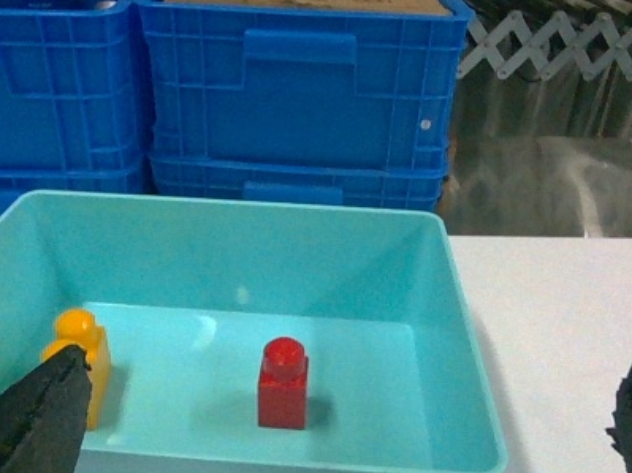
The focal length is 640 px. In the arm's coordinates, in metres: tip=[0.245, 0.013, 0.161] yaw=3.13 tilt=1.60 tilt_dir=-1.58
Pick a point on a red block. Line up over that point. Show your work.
Red block: pixel (285, 383)
Spot straight below the gripper: below the picture
Gap right in the picture ≈ -0.019 m
Gap up in the picture ≈ 0.219 m
Picture right, in the arm's axes = (cos(yaw), sin(yaw)) = (cos(3.13), sin(3.13)) = (-1.000, 0.012)
Picture up, in the arm's axes = (-sin(yaw), cos(yaw)) = (-0.012, -1.000)
Move = gap right × picture right + gap up × picture up = -0.019 × (-1.000, 0.012) + 0.219 × (-0.012, -1.000) = (0.016, -0.219) m
Goal = tip + move = (0.245, 0.013) + (0.016, -0.219) = (0.261, -0.206) m
Length of the move = √(0.016² + (-0.219)²) = 0.220 m
Already lined up (within 0.02 m)? 0.220 ≥ 0.02, so no
